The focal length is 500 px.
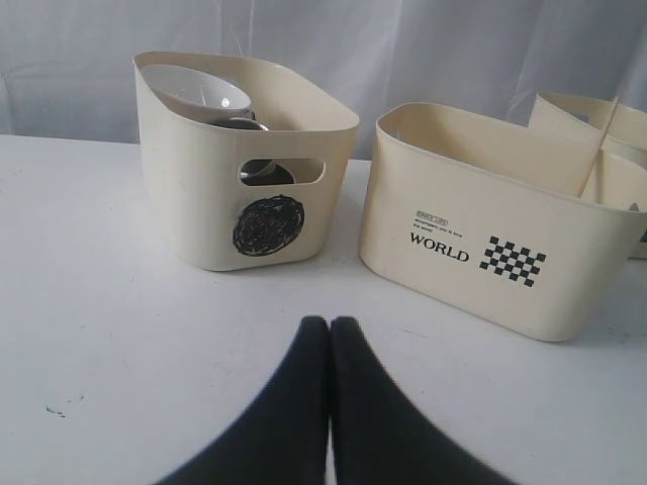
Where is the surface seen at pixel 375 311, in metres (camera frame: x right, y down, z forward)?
(0.048, 0.082, 0.446)

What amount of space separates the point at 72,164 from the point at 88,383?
37.6cm

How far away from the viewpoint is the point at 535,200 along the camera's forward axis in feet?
1.251

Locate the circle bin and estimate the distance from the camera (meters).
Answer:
(244, 162), 0.390 meters

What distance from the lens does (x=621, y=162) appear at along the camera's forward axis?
1.623 feet

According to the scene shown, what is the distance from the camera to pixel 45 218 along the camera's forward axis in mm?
493

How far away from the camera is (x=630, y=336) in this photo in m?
0.483

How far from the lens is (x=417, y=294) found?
481 millimetres

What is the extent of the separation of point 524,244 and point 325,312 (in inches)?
6.82

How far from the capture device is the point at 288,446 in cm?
6.8

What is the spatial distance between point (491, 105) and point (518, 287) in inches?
20.41

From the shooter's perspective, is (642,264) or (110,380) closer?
(110,380)

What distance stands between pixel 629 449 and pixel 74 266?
1.479ft

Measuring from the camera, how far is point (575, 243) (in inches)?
15.02

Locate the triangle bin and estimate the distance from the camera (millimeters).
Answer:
(484, 213), 406 millimeters

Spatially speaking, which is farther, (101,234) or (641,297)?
(641,297)

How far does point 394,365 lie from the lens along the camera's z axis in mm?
385

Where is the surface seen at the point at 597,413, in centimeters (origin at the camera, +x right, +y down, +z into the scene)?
(20.7, 14.5, 37.7)

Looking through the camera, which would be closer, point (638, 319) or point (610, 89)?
point (638, 319)
